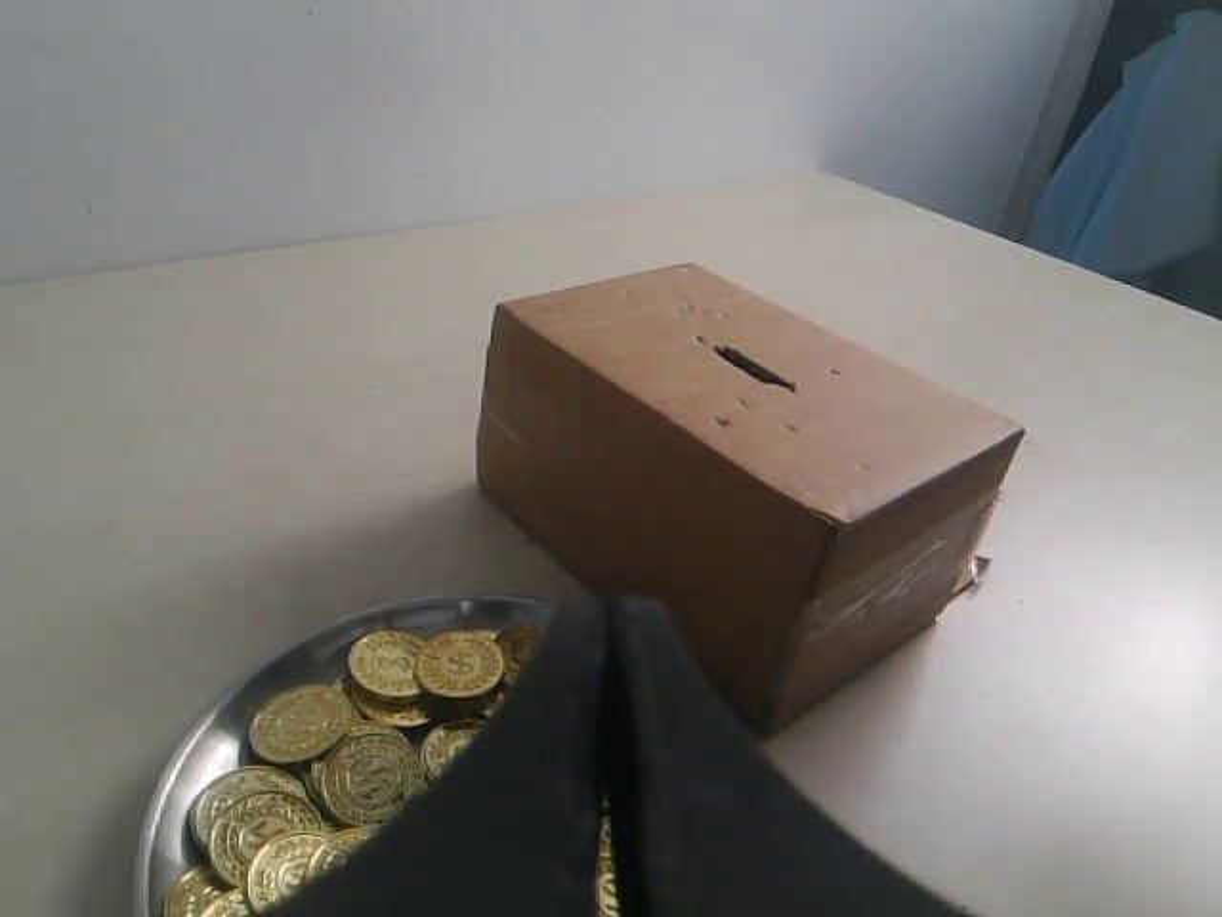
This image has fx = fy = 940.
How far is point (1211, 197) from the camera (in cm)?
148.4
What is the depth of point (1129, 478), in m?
0.567
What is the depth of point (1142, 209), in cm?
149.6
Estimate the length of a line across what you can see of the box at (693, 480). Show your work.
Physical span ≈ 22.8 cm
Edge pixels: (486, 379), (944, 604)
Span in the image = √((944 - 486)² + (604 - 379)²) = 510 px
